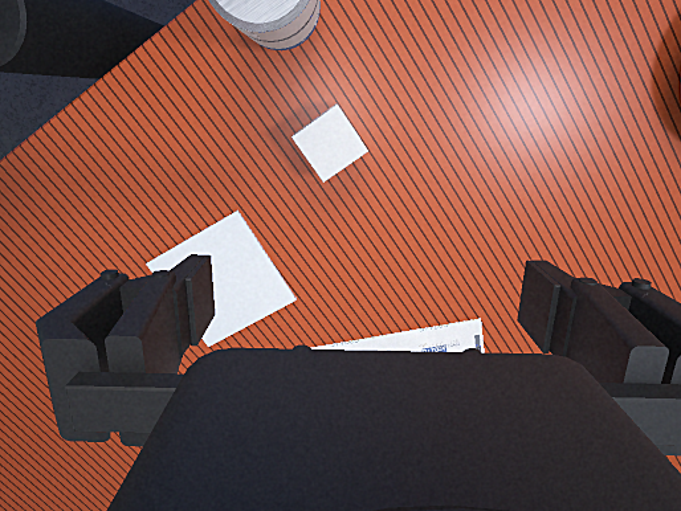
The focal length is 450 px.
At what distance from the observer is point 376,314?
44.8cm

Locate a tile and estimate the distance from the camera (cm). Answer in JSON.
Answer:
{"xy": [235, 276], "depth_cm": 42.6}

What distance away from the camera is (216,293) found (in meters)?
0.431

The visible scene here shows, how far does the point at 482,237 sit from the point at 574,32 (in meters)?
0.185

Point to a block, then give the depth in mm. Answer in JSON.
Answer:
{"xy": [329, 143], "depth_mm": 347}

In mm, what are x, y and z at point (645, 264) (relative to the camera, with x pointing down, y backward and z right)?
(8, -437, 293)

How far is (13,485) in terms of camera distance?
20.04 inches

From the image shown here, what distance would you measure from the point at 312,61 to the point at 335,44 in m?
0.024

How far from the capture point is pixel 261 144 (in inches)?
15.28

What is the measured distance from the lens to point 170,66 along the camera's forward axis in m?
0.364

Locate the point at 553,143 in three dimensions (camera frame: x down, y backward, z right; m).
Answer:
(-0.099, -0.395, 0.187)

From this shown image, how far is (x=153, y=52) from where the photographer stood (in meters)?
0.360

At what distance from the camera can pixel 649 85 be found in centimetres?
38.1

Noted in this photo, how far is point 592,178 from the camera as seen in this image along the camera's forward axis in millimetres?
407
